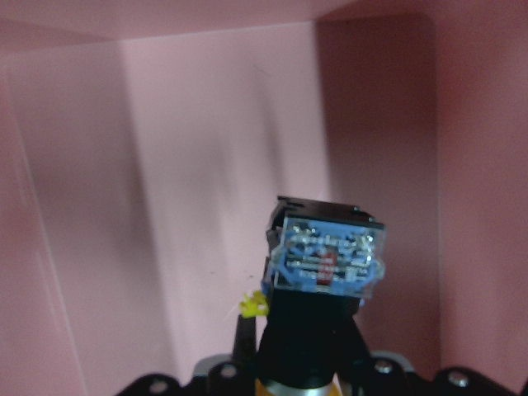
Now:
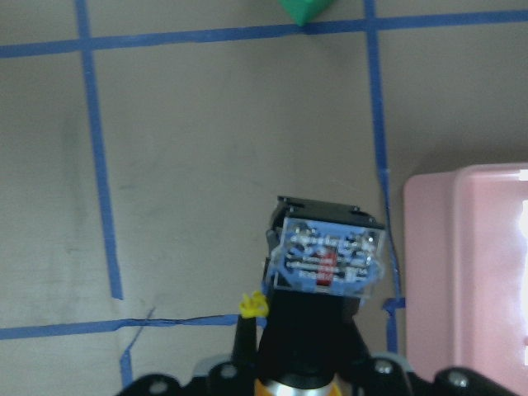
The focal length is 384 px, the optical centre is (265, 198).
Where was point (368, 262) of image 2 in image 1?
moved
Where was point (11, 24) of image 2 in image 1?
out of view
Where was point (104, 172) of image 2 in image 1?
out of view
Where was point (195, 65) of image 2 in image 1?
out of view
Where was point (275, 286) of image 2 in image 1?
moved
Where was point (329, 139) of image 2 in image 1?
out of view
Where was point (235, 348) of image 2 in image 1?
on the gripper
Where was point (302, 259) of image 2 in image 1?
moved
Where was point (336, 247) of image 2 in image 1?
moved
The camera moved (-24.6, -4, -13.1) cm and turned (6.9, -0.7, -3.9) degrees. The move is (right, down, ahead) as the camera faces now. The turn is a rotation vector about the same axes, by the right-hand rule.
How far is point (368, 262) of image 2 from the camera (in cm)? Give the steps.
In image 1: it moved, so can't triangulate
Depth by eye ≈ 12.8 cm
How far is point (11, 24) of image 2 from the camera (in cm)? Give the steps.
In image 1: out of view, so can't triangulate
Depth by eye ≈ 31.4 cm
